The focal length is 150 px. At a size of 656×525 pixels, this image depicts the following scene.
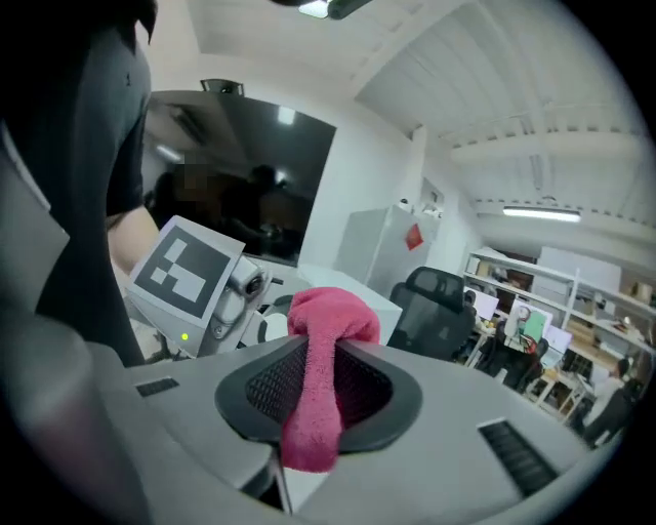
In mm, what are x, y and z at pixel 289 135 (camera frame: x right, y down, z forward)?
(-152, -544, 566)

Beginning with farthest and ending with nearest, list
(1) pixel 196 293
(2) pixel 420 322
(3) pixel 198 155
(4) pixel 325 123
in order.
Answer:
(2) pixel 420 322 > (4) pixel 325 123 > (3) pixel 198 155 > (1) pixel 196 293

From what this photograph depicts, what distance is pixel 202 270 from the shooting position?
9.5 centimetres

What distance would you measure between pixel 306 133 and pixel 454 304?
1.084 m

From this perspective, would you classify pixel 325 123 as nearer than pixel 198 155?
No

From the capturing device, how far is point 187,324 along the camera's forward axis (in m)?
0.076

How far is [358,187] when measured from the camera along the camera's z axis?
4.483 feet

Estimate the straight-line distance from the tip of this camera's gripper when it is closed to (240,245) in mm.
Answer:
95

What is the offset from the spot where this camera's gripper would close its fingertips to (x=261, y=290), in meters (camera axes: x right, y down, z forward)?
(-0.049, -0.025, 0.026)

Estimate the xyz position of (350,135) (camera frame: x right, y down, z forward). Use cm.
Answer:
(24.7, -119.4, 125.2)

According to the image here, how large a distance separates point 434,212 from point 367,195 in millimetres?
808

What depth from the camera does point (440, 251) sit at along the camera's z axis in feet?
5.398

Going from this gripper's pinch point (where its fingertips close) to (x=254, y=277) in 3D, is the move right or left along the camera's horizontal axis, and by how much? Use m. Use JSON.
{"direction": "left", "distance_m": 0.050}

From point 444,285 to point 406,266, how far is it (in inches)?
12.66

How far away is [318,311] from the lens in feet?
0.345

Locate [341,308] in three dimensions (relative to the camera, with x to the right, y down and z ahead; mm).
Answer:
(12, 34, 106)

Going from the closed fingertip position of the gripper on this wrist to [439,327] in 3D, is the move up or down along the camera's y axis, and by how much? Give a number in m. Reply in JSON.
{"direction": "down", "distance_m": 0.299}

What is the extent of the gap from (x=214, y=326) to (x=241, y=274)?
0.049 metres

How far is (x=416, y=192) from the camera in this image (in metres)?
1.355

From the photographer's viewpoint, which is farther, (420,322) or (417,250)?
(417,250)

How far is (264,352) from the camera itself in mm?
75

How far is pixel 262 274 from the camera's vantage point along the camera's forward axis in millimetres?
135

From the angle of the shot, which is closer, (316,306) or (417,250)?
(316,306)

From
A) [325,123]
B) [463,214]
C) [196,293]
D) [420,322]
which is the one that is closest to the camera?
[196,293]

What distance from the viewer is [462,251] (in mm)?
2236

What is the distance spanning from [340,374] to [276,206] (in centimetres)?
64.6
